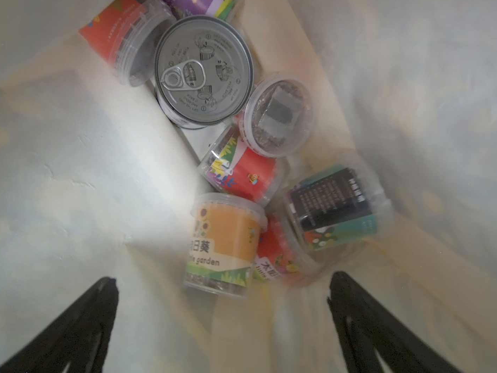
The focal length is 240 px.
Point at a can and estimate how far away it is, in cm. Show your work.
Location: (205, 71)
Edges: (154, 76), (252, 65)
Apparent span = √((252 − 154)² + (76 − 65)²) = 99 px
True span ≈ 7.6 cm
Distance from the camera = focal length × true span / apparent span = 240 × 7.6 / 99 = 18.4 cm
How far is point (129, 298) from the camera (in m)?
0.174
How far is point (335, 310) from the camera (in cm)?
9.2
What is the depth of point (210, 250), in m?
0.187
